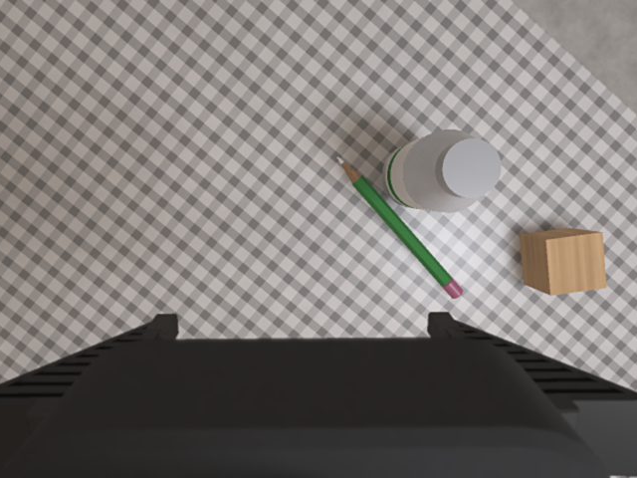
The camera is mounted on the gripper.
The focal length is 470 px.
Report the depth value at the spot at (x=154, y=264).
14.2 in.

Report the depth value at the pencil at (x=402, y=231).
14.0 in.

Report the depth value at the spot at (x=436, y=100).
14.1 in.

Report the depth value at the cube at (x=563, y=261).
13.1 in.

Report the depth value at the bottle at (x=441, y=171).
9.6 in.

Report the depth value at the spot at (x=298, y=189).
14.2 in.

